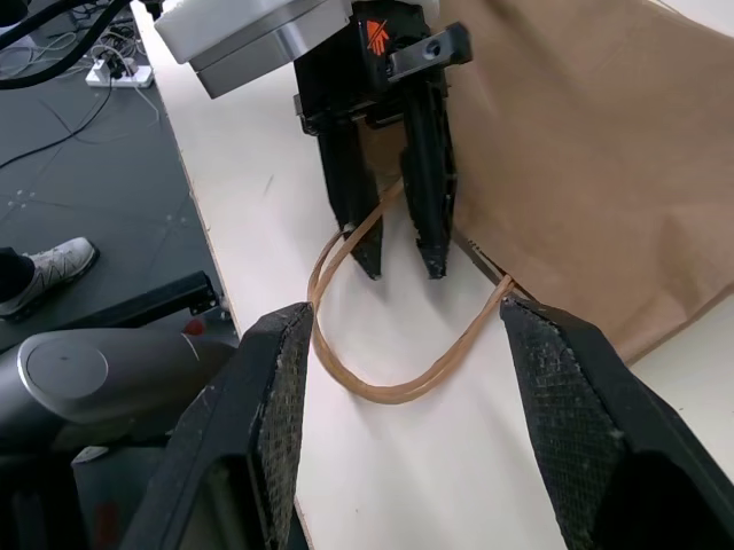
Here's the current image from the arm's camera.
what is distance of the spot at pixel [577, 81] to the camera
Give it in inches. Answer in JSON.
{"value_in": 7.8}

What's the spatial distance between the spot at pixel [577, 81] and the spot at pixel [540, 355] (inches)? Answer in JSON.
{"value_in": 6.6}

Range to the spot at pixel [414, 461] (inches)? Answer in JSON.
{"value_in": 7.0}

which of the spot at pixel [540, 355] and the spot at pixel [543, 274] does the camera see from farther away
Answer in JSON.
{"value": "spot at pixel [543, 274]"}

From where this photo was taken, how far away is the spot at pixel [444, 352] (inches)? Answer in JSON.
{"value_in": 8.0}

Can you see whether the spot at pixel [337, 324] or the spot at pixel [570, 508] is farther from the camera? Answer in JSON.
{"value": "spot at pixel [337, 324]"}

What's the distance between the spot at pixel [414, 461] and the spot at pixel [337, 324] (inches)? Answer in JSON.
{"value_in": 2.8}

